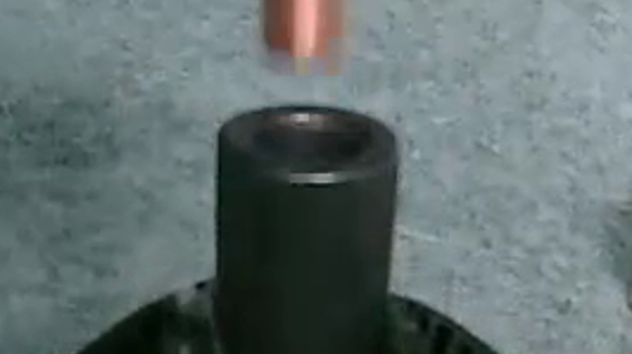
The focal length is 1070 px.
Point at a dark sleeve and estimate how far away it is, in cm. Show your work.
Pixel: (307, 283)
Endpoints: (210, 284), (388, 295)
Size in the image = √((388 - 210)² + (295 - 284)²) = 178 px
Physical size ≈ 2.0 cm
Depth = focal length · physical size / size in the image = 1070 · 2.0 / 178 = 12.0 cm
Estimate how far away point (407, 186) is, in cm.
34.7
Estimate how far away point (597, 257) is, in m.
0.335
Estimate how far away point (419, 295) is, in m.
0.309
